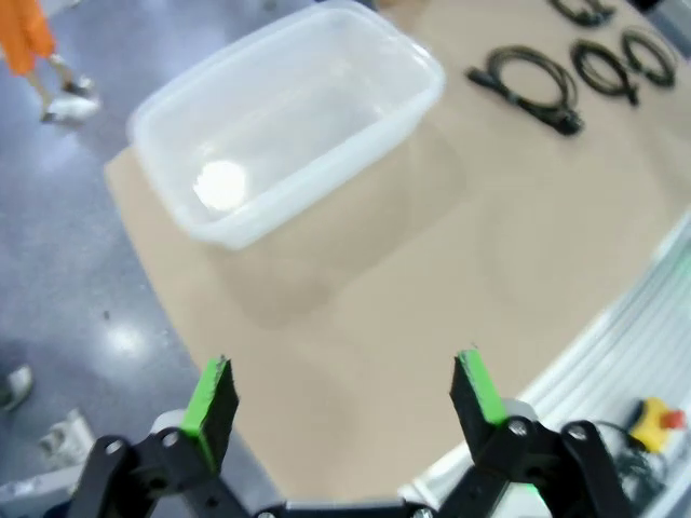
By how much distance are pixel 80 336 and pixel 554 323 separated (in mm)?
1622

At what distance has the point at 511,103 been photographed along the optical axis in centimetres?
52.5

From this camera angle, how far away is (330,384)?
427 mm

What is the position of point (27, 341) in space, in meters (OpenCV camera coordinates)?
(-1.414, 0.337, 1.320)

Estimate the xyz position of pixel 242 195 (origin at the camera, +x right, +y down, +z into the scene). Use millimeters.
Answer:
(-129, -89, 481)

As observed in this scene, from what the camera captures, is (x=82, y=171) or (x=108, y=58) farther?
(x=108, y=58)

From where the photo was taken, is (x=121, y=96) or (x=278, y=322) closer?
(x=278, y=322)

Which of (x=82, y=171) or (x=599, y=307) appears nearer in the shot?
(x=599, y=307)

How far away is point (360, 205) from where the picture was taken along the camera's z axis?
0.482 meters

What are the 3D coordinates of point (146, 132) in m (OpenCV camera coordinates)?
(-0.226, -0.154, 0.392)

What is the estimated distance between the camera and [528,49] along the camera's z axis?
0.556 meters

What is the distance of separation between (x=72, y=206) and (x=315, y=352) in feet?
5.400

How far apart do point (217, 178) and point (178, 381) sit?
1.056 meters

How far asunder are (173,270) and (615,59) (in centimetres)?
85.8

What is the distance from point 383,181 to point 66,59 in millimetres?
2522

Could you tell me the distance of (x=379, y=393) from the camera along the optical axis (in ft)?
1.391

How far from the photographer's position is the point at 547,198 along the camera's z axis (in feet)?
1.589

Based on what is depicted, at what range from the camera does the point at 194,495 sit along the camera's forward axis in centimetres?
7.3

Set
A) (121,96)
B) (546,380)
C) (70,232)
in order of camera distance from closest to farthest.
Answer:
(546,380) < (70,232) < (121,96)

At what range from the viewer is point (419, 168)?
0.495 metres

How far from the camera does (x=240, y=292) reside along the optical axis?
454mm

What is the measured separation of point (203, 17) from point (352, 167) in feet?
6.607

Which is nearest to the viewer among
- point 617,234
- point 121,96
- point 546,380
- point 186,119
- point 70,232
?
point 186,119
